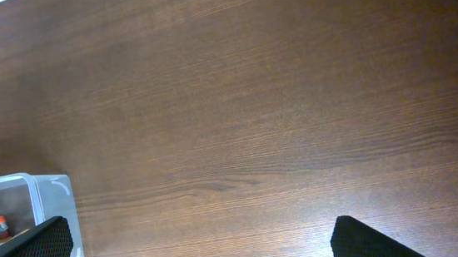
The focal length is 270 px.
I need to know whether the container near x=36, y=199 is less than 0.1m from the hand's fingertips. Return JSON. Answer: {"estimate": false}
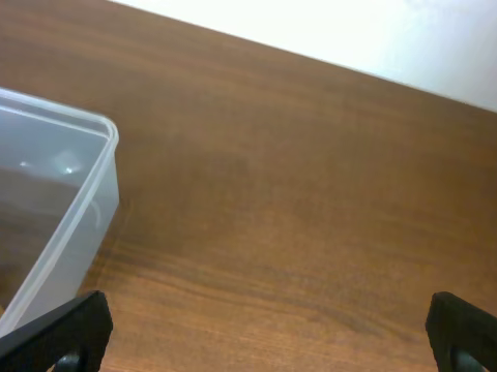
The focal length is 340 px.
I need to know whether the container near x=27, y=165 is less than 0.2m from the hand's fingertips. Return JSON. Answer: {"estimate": false}
